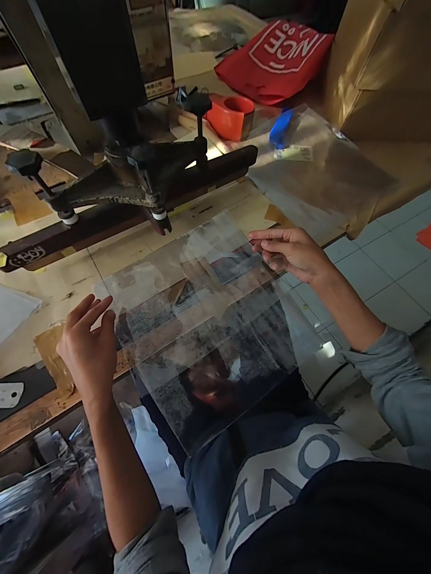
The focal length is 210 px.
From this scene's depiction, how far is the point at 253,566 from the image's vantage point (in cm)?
15.1

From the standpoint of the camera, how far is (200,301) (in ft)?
1.168

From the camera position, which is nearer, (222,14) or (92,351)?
(92,351)

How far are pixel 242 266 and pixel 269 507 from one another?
12.71 inches

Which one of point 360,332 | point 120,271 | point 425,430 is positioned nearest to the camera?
point 425,430

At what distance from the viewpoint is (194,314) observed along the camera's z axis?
348 mm

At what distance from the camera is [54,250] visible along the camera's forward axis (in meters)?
0.344

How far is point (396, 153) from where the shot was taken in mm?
566

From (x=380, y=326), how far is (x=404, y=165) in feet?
1.652

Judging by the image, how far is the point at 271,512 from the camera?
0.232 m

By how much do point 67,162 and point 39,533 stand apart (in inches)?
48.71

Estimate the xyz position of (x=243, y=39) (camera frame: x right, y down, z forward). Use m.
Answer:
(0.104, -0.928, 0.790)

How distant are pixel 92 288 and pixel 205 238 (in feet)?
0.714

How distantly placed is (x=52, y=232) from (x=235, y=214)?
317mm

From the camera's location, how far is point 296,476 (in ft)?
0.877

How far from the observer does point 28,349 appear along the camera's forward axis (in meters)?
0.315

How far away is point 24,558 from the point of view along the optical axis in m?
0.745

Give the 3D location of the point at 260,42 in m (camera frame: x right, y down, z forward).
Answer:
(0.133, -0.723, 0.625)

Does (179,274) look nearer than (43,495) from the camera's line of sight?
Yes

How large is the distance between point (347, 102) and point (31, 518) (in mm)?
1576

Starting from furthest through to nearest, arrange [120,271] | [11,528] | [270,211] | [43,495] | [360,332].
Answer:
[43,495] > [11,528] > [270,211] > [120,271] > [360,332]

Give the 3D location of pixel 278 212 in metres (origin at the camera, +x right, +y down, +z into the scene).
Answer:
(0.128, -0.151, 0.432)

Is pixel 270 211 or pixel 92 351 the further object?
pixel 270 211
